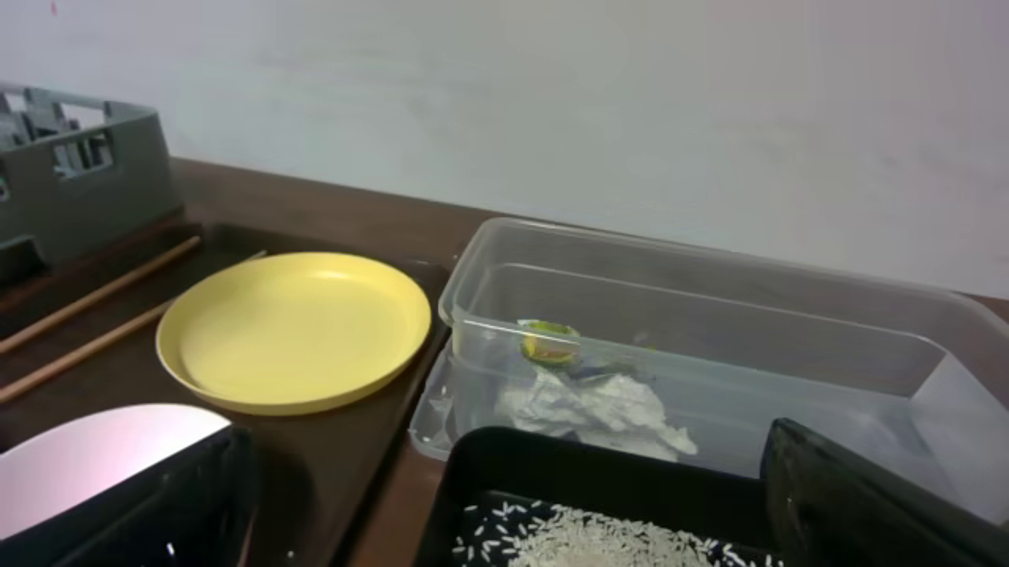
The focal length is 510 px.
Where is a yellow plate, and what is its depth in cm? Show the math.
Pixel: (292, 333)
Opposite edges: (158, 334), (426, 334)
Apparent size = 426 − 158 = 268 px
Actual size ≈ 18.0 cm
Distance from the camera = focal length × actual size ÷ apparent size = 510 × 18.0 ÷ 268 = 34.3 cm
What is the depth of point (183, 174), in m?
0.637
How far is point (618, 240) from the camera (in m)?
0.348
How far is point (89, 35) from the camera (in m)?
0.626
